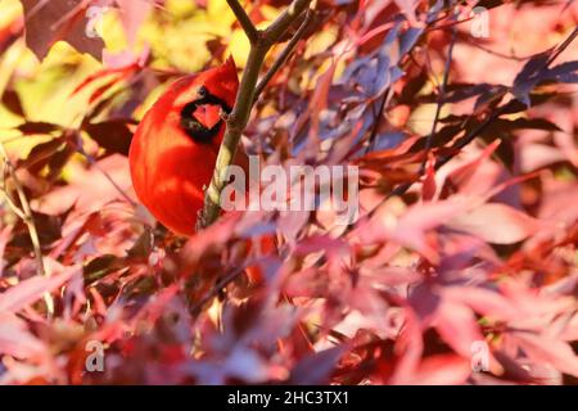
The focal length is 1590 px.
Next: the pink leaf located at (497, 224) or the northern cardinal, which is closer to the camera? The pink leaf
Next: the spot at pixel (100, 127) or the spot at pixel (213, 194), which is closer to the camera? The spot at pixel (213, 194)
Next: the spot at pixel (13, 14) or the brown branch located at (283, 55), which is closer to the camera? The brown branch located at (283, 55)
